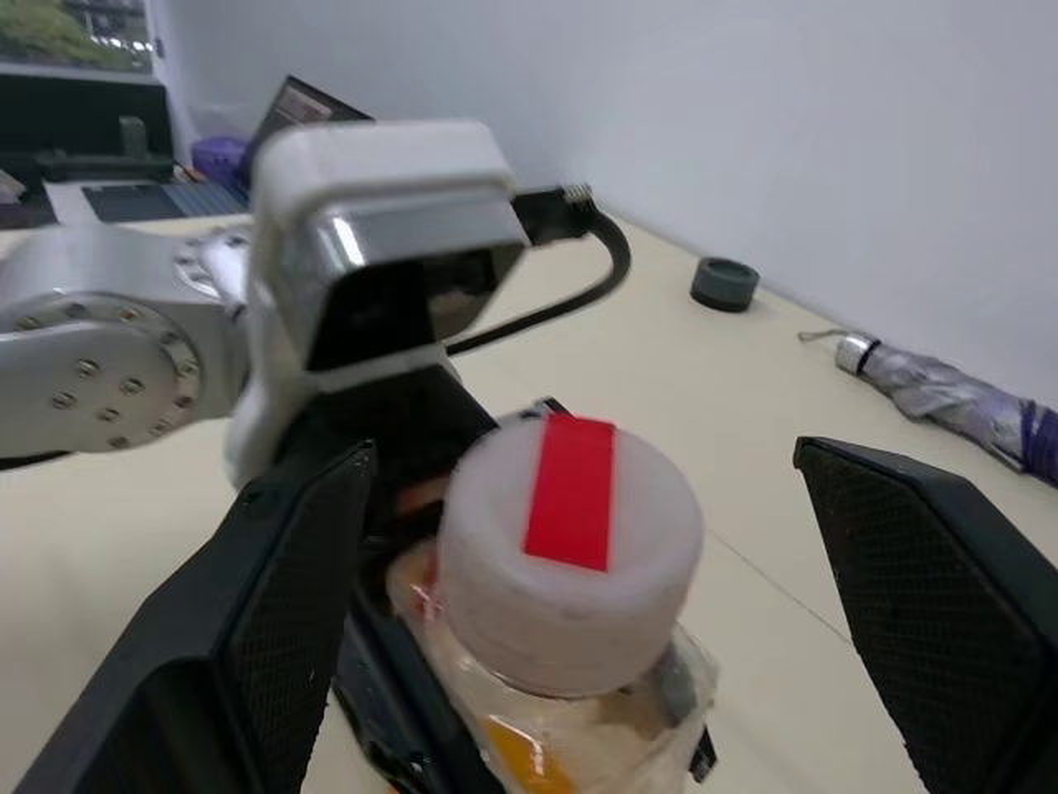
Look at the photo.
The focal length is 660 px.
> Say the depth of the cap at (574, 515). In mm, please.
approximately 96 mm
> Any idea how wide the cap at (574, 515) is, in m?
approximately 0.038 m
